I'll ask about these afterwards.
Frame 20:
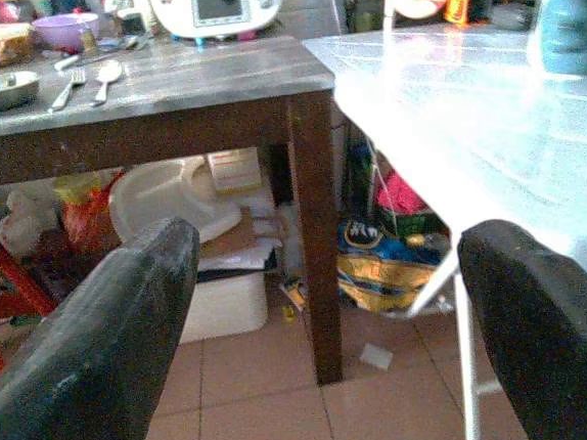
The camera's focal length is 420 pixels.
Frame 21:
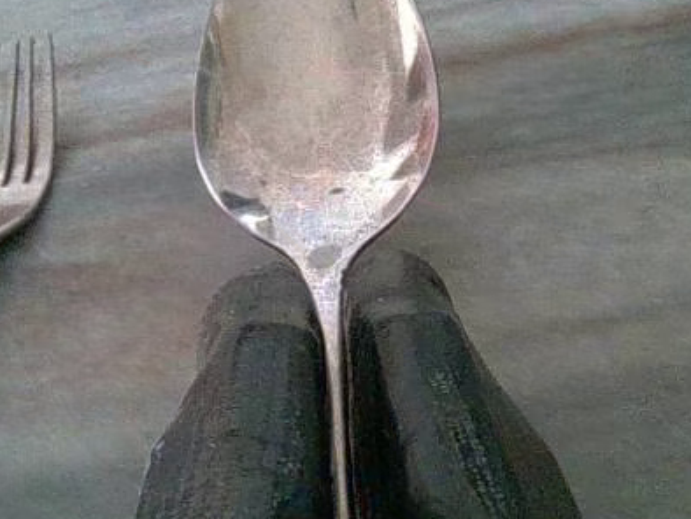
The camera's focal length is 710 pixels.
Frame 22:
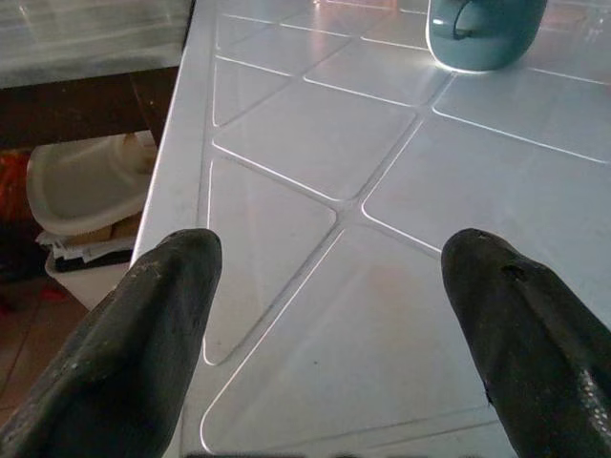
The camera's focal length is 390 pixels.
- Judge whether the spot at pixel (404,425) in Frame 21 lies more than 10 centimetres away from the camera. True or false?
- false
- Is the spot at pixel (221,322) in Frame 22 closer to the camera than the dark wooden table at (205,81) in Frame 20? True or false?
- true
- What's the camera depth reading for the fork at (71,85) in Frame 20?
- 61.8 centimetres
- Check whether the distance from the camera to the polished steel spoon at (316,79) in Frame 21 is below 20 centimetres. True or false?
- true
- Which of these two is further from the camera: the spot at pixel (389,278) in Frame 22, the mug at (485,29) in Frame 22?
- the mug at (485,29) in Frame 22
